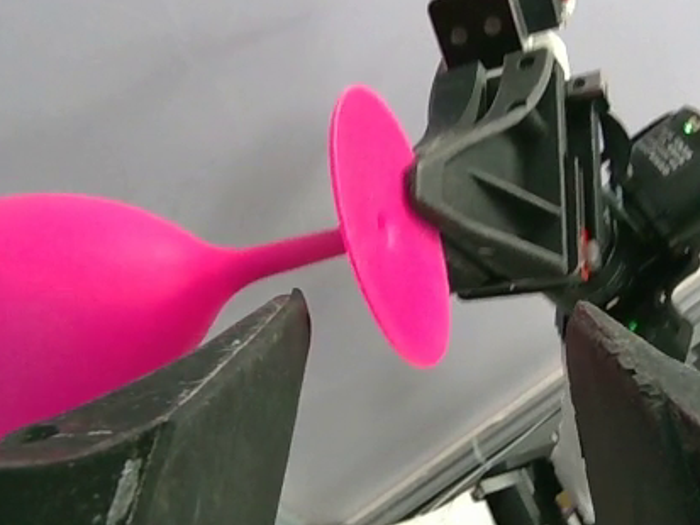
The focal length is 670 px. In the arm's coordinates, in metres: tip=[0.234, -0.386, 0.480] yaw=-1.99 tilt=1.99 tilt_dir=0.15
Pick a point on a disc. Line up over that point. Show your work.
Disc: at (394, 249)
Going straight down, the gripper lands at: (400, 333)
Offset right in the image ≈ -0.014 m
Offset up in the image ≈ 0.019 m
Image right, in the arm's axes = (cos(yaw), sin(yaw)) = (cos(-1.99), sin(-1.99)) = (-0.407, -0.913)
Image up, in the arm's axes = (-sin(yaw), cos(yaw)) = (0.913, -0.407)
Move = offset right * image right + offset up * image up = -0.014 * (-0.407, -0.913) + 0.019 * (0.913, -0.407) = (0.023, 0.005) m
Goal = tip + move = (0.234, -0.386) + (0.023, 0.005) = (0.257, -0.381) m
Length of the move = sqrt(0.023^2 + 0.005^2) = 0.024 m
Lined up already (within 0.02 m)? 0.024 >= 0.02, so no
